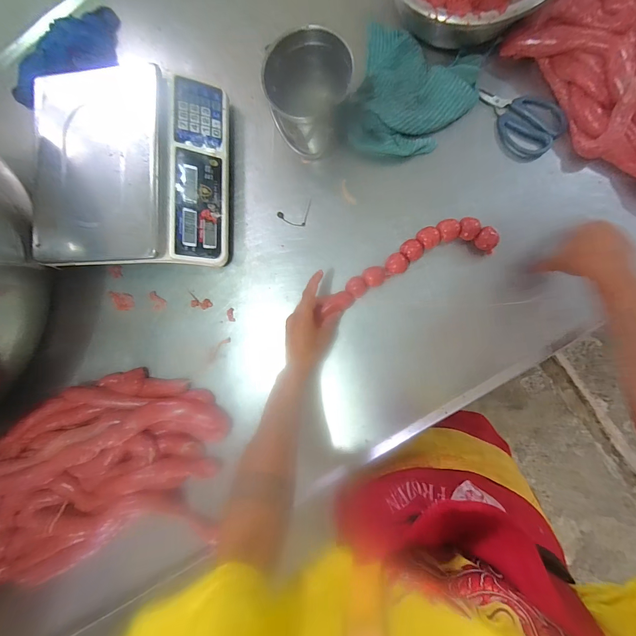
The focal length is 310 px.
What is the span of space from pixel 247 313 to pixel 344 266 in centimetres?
20.0

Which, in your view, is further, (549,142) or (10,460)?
(10,460)

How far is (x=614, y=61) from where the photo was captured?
1.502 ft

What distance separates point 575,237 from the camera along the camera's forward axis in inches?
16.46

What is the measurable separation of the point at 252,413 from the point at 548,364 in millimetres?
1318

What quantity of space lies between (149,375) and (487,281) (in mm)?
638

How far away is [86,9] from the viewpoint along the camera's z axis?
61.0cm

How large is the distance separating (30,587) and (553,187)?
121.3 centimetres

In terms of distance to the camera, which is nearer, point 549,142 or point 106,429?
point 549,142

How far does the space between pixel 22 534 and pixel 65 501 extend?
0.391ft

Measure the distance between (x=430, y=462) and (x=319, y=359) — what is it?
26.4cm

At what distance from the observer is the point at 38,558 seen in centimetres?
58.1

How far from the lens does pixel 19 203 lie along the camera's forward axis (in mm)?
548

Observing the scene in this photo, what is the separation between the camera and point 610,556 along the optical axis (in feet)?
3.78

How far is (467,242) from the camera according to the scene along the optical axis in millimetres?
533

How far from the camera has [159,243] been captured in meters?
0.50

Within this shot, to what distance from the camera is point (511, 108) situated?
1.712ft

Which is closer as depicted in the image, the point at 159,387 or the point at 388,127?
the point at 388,127

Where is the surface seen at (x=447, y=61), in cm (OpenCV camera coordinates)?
(22.2, -43.9, 53.0)

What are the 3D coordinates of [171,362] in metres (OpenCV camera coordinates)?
(-0.278, 0.085, 0.588)

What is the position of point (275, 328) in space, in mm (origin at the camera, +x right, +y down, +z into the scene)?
(-80, 20, 575)
